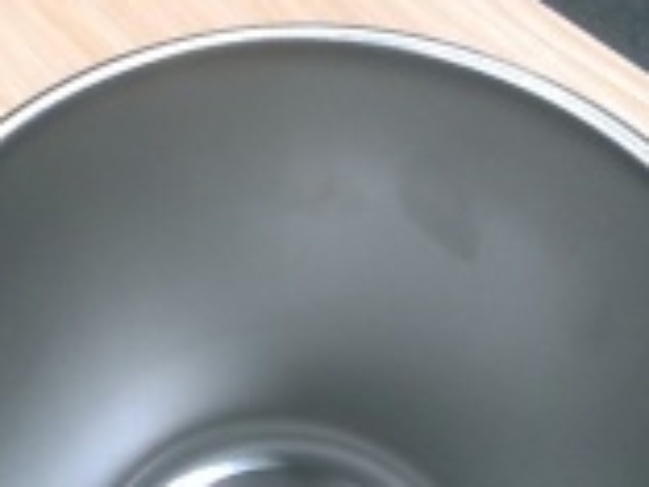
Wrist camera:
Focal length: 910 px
**Question:** Estimate depth: the spot at pixel [251, 368]. Reply in plain English.
**Answer:** Looks like 4.2 inches.

**Question:** Please give distance of the spot at pixel [135, 376] from the spot at pixel [447, 439]. Reply in plain English.
**Answer:** They're about 1.4 inches apart.

**Question:** how far is the spot at pixel [422, 10] from the spot at pixel [384, 351] in real life
Reply in plain English.
**Answer:** It comes to 13.2 inches.

**Question:** what depth is the spot at pixel [2, 6] at
Reply in plain English.
**Answer:** About 15.6 inches.

**Question:** More than 10 inches between the camera and the spot at pixel [447, 439]? Reply YES or NO.
**Answer:** NO.

**Question:** Looking at this photo, what's the depth of the spot at pixel [422, 10]? Reply in plain English.
**Answer:** 16.3 inches or so.

**Question:** please estimate depth for the spot at pixel [114, 393]
Reply in plain English.
**Answer:** The depth is 3.8 inches.

